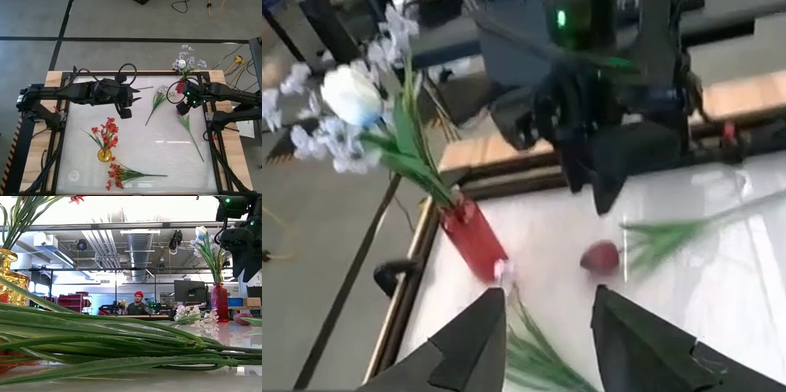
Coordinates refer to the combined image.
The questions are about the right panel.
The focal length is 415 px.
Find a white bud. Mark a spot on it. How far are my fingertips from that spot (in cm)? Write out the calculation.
Where the fingertips would meet: pixel (550, 305), depth ≈ 11.0 cm
White bud: pixel (350, 93), depth ≈ 31.1 cm
Ahead = object depth - fingertip depth = 31.1 - 11.0 = 20.1 cm
Right of the fingertips ≈ -13.2 cm
Down from the fingertips ≈ -12.5 cm
Total distance = √(ahead² + right² + down²) = √(20.1² + (-13.2)² + (-12.5)²) = 27.1 cm
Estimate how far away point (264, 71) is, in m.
4.52
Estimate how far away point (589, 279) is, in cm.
50.4
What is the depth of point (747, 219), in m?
0.48
